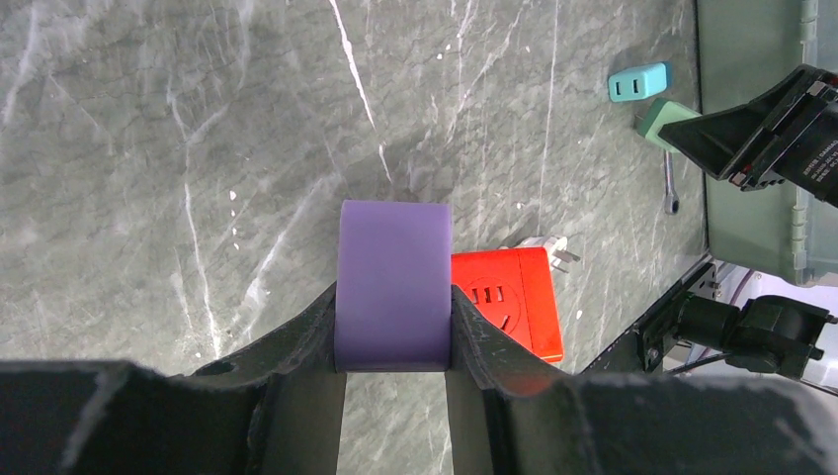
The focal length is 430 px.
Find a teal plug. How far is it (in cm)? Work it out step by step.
Position in the image: (641, 81)
Opposite edges: (637, 66), (643, 98)
Apparent size = √((643 − 637)² + (98 − 66)²) = 33 px
Real size ≈ 3.0 cm
Depth = focal length × real size ÷ apparent size = 430 × 3.0 ÷ 33 = 39.1 cm
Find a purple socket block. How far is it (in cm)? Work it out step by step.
Position in the image: (393, 247)
Opposite edges: (392, 370), (395, 202)
Apparent size = √((395 − 392)² + (370 − 202)²) = 168 px
Real size ≈ 4.7 cm
Depth = focal length × real size ÷ apparent size = 430 × 4.7 ÷ 168 = 12.0 cm
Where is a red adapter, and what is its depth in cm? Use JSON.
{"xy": [504, 279], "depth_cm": 21.5}
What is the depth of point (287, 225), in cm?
26.5
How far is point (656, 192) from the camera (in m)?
0.511
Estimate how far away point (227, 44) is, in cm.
23.0
